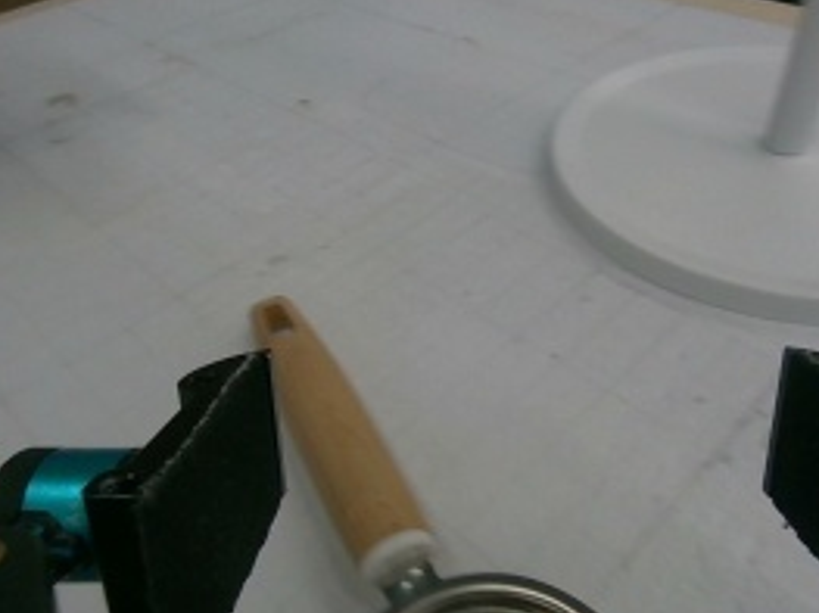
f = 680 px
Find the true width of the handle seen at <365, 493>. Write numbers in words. two centimetres
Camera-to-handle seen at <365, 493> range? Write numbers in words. eighteen centimetres
